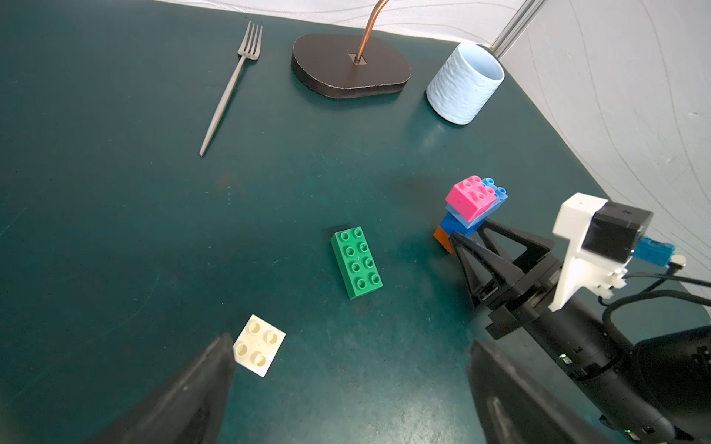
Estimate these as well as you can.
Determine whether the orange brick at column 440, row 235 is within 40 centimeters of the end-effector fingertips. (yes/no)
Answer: Yes.
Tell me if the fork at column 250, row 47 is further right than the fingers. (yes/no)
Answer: No.
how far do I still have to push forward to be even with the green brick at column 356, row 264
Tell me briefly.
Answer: The green brick at column 356, row 264 is 13.6 centimeters ahead.
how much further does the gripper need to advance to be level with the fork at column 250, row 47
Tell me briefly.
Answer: Something like 35.8 centimeters.
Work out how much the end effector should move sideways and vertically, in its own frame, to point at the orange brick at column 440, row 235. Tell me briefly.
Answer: You'd move 10.9 centimeters right and 7.0 centimeters down.
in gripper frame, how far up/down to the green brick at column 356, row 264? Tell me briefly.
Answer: Move the gripper 6.2 centimeters down.
